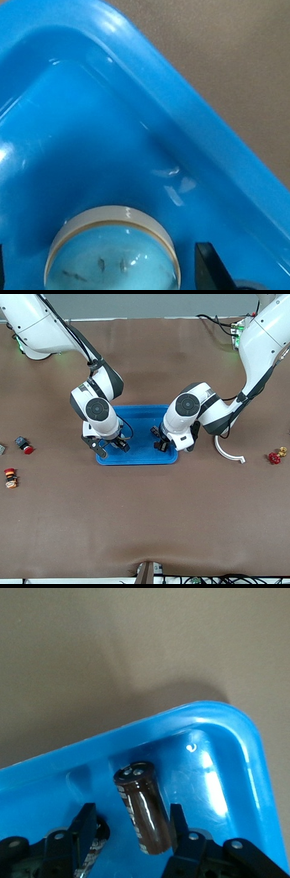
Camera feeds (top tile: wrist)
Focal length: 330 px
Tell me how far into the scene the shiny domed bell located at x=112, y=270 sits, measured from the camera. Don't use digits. thirteen centimetres
